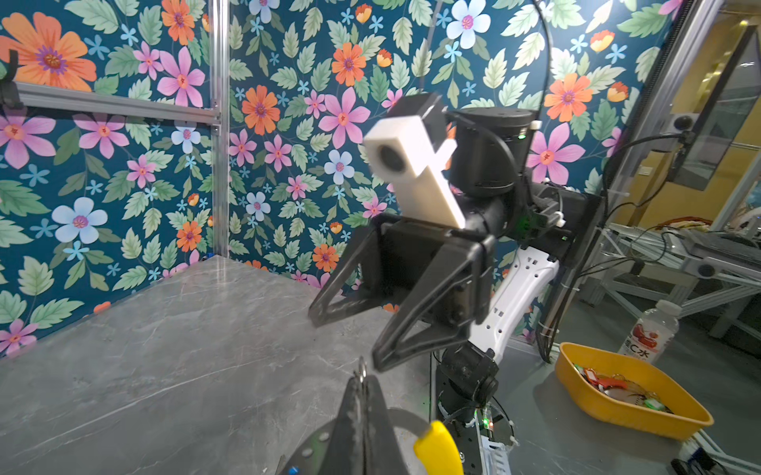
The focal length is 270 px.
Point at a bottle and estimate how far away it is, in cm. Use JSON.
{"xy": [652, 333], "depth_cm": 66.0}
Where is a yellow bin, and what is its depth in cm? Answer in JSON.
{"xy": [625, 407], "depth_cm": 51.5}
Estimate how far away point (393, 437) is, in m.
0.07
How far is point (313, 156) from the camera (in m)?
0.76
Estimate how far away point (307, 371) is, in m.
0.53
